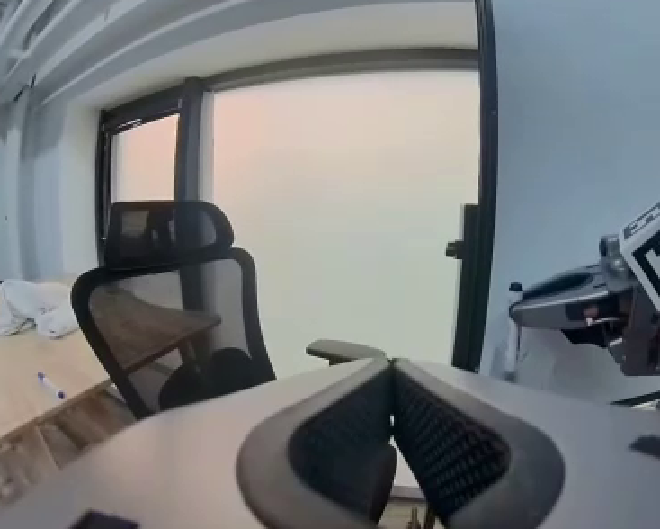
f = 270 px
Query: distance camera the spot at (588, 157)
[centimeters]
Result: 22.7
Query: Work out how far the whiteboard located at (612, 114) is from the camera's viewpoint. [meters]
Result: 0.200
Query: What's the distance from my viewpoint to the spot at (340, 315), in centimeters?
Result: 117.6
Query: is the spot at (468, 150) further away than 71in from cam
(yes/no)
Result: no
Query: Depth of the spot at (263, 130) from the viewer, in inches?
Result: 44.9
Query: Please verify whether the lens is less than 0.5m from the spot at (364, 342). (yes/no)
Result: no
